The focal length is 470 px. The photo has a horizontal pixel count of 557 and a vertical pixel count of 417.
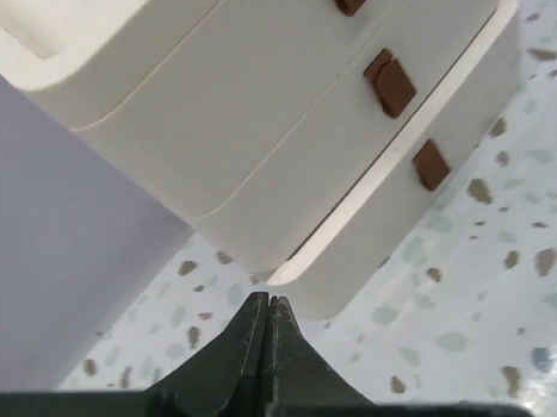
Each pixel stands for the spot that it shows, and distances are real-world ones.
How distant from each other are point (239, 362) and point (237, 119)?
15.1 cm

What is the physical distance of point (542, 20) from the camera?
0.396 m

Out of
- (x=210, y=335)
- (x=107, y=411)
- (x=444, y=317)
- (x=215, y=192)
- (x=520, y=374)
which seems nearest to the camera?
(x=107, y=411)

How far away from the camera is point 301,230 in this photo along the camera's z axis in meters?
0.293

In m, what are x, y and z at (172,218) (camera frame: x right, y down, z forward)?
(-0.105, 0.010, 0.466)

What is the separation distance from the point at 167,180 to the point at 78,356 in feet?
1.028

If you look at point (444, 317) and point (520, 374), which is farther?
point (444, 317)

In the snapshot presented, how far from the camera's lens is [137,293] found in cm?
45.2

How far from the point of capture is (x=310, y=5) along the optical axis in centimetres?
21.8

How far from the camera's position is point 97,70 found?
0.567ft

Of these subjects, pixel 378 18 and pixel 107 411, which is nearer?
pixel 107 411

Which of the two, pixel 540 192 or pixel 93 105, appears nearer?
pixel 93 105

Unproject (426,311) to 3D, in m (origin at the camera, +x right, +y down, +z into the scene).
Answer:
(0.103, 0.072, 0.318)

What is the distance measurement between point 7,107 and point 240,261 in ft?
0.669

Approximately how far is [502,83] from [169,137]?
27.2 centimetres

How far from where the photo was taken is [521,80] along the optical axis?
376 mm

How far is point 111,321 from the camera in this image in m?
0.449

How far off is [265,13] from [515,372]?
24.9 centimetres

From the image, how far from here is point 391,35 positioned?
10.34 inches

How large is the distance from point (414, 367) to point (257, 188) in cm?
16.4

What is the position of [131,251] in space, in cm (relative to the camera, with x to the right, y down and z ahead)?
(-14.2, 4.3, 45.4)

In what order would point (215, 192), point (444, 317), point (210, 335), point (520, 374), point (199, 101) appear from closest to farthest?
point (199, 101) < point (215, 192) < point (520, 374) < point (444, 317) < point (210, 335)

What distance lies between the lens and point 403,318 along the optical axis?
0.323 meters
